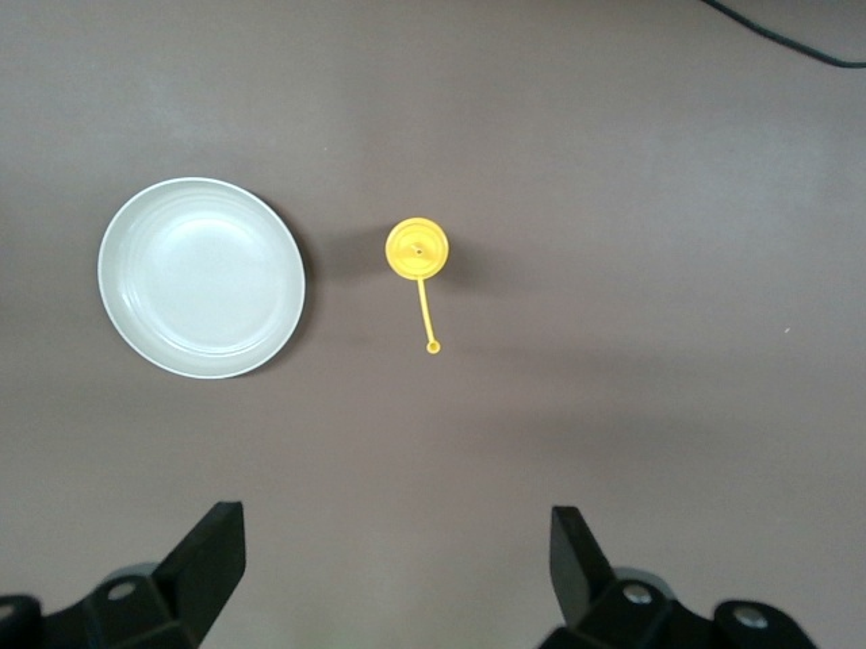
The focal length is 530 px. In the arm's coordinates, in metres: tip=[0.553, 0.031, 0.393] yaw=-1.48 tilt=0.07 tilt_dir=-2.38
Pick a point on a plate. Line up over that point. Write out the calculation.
Plate: at (199, 271)
Where the gripper would land: (406, 320)
Offset right in the image ≈ -0.208 m
Offset up in the image ≈ 0.057 m
Image right, in the arm's axes = (cos(yaw), sin(yaw)) = (cos(-1.48), sin(-1.48)) = (0.091, -0.996)
Image up, in the arm's axes = (-sin(yaw), cos(yaw)) = (0.996, 0.091)
Move = offset right × image right + offset up × image up = -0.208 × (0.091, -0.996) + 0.057 × (0.996, 0.091) = (0.038, 0.212) m
Target = tip + move = (0.553, 0.031) + (0.038, 0.212) = (0.591, 0.243) m
Length of the move = √(0.038² + 0.212²) = 0.215 m
Lined up before moving (within 0.02 m)? 0.215 ≥ 0.02, so no
